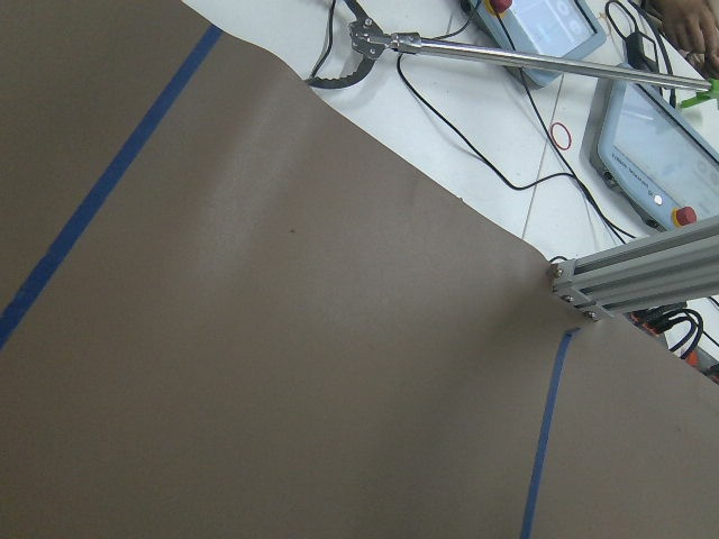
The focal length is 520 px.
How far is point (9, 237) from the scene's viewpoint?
0.298m

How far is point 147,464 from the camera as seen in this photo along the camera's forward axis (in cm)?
30.4

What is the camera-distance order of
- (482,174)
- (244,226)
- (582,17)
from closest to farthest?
1. (244,226)
2. (482,174)
3. (582,17)

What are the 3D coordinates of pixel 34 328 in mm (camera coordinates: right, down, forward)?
(-183, 31, 293)

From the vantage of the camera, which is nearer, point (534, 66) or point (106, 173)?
point (106, 173)

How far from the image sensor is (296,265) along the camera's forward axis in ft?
1.252

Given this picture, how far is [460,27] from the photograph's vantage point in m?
0.698

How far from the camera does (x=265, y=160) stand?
39.0cm

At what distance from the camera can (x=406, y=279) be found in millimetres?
426

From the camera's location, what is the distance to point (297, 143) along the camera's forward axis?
40.7 cm

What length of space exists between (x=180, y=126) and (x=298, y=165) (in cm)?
8.9

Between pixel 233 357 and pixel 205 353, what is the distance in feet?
0.060

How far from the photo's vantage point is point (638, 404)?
1.733 ft

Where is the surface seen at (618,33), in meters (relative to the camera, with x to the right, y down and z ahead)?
(0.448, -0.416, 0.903)

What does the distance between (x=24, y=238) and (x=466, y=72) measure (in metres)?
0.561

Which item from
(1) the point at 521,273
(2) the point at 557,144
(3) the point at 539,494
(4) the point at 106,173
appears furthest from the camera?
(2) the point at 557,144

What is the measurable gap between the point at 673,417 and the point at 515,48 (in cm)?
49.3

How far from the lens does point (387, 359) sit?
1.305ft

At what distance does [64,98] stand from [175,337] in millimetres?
168

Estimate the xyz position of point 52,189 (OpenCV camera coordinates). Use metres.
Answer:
(-0.186, -0.050, 0.315)

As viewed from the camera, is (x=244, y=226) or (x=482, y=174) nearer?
(x=244, y=226)

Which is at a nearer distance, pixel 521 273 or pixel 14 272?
pixel 14 272

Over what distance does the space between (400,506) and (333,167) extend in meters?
0.260
